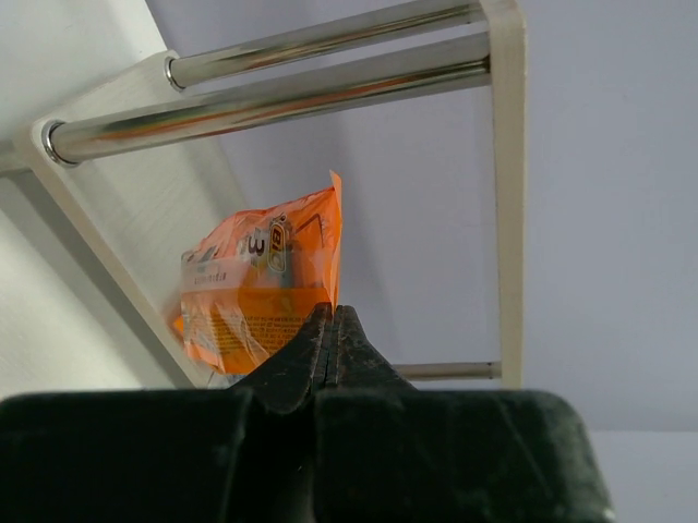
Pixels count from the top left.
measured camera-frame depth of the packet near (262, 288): 17.1 centimeters
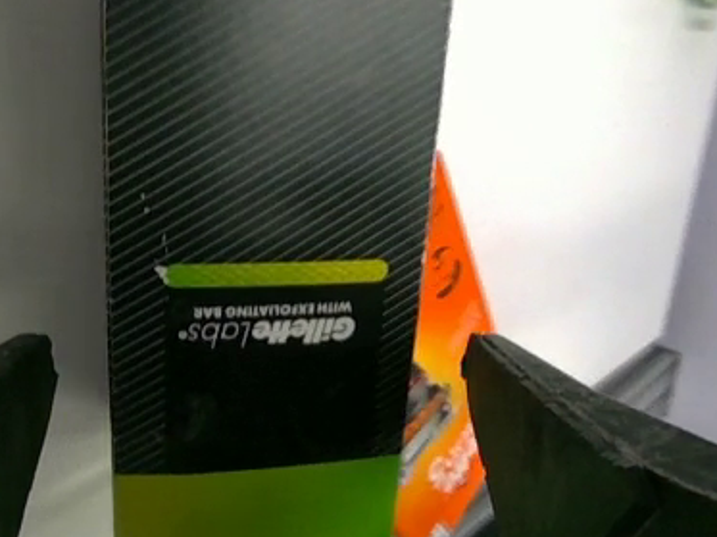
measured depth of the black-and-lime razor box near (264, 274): 12.5 centimeters
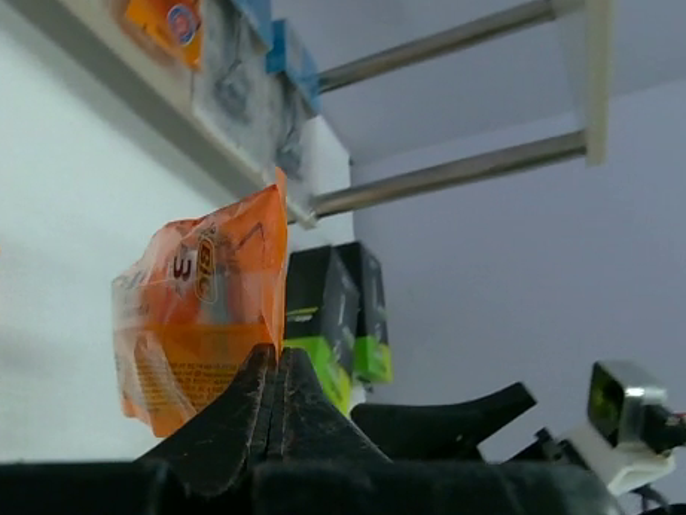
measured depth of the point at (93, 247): 39.0 centimeters
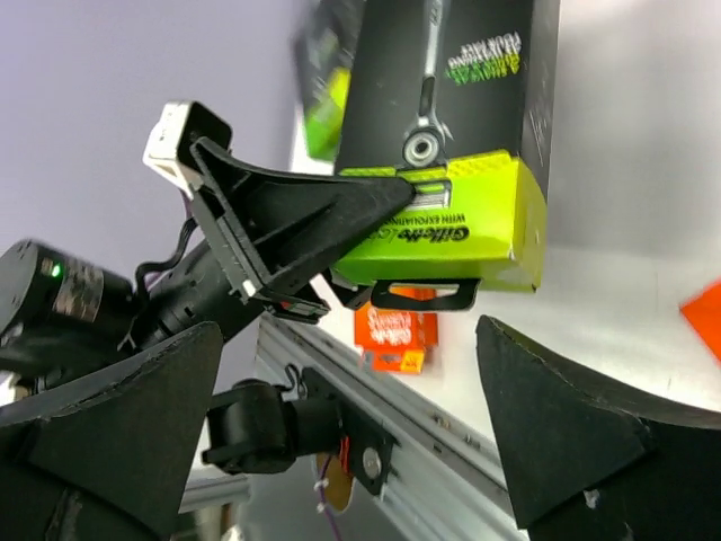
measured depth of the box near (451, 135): 20.2 centimeters
